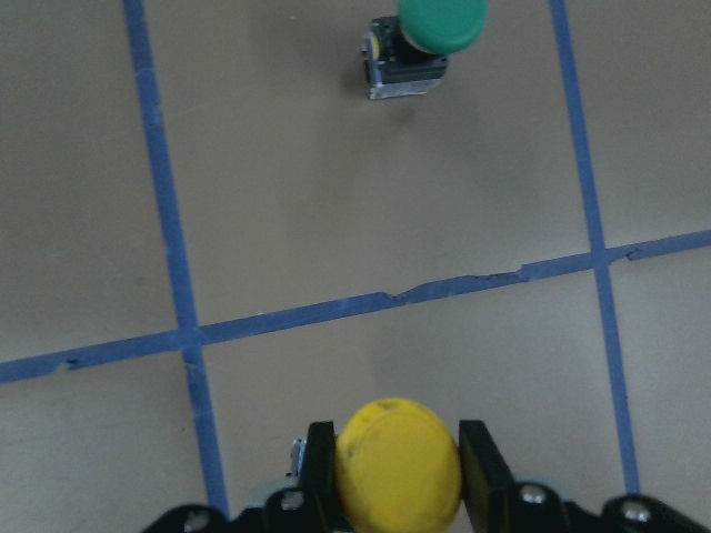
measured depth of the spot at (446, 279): 0.290 meters
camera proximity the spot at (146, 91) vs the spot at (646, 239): The spot at (146, 91)
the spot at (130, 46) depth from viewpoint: 0.253 meters
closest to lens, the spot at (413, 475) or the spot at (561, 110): The spot at (413, 475)
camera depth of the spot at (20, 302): 0.246 meters
